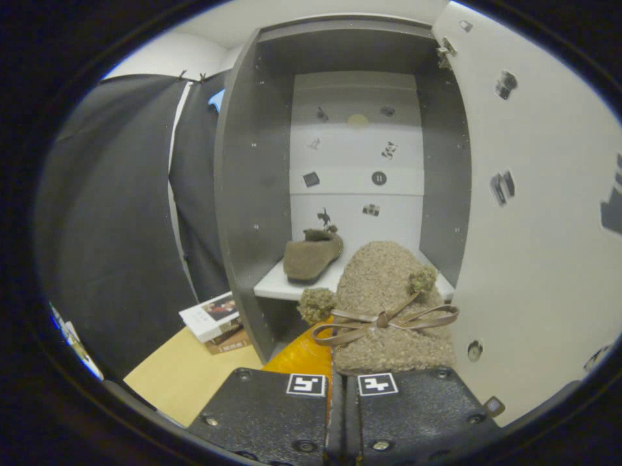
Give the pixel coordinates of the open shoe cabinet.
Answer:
(252, 194)

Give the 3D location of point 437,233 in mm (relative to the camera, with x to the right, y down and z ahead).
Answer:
(257, 0, 373)

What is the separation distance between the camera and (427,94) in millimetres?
322

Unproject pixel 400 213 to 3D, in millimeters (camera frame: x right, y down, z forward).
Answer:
(224, -56, 491)

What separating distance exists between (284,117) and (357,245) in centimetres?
42.6

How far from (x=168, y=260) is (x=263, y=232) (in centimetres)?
70.3

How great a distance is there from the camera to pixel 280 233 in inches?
18.85

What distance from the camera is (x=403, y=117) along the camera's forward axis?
42.8cm

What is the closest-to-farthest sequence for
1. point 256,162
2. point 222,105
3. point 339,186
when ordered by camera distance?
point 222,105 < point 256,162 < point 339,186

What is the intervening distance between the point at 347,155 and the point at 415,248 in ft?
1.079

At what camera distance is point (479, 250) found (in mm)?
198

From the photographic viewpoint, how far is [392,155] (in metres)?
0.461

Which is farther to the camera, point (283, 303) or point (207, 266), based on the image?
point (207, 266)

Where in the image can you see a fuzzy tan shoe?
(388, 303)

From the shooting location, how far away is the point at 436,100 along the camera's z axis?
283 millimetres

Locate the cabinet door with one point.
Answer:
(540, 213)

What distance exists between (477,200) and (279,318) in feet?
1.516

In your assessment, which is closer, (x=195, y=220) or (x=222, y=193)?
(x=222, y=193)

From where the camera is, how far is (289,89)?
432mm

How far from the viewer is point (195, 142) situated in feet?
2.416
